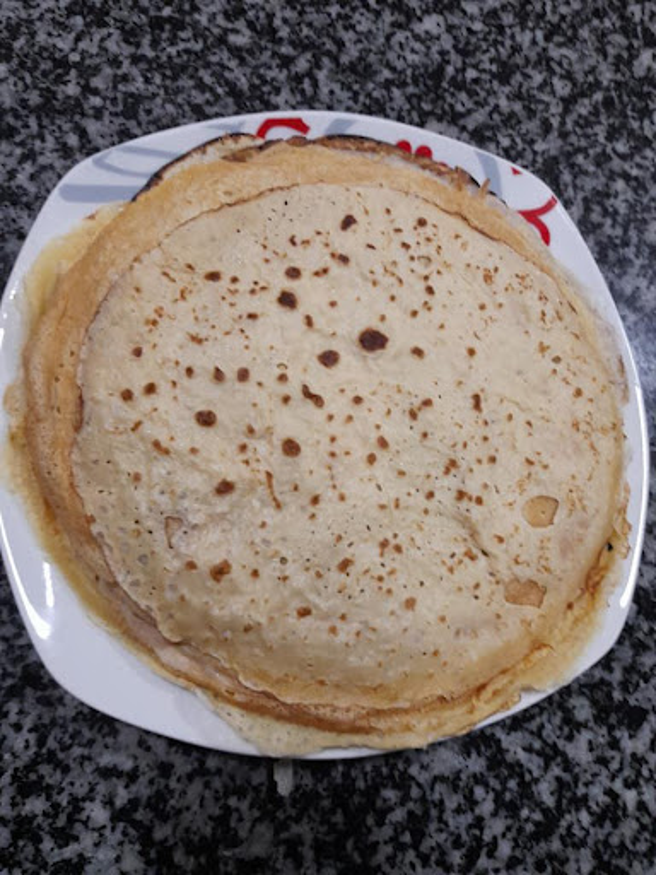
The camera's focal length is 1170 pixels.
* **the crepe at (332, 440) z distance from camera (centimetres):** 44.8
* **true width of the crepe at (332, 440) (centimetres):** 24.5
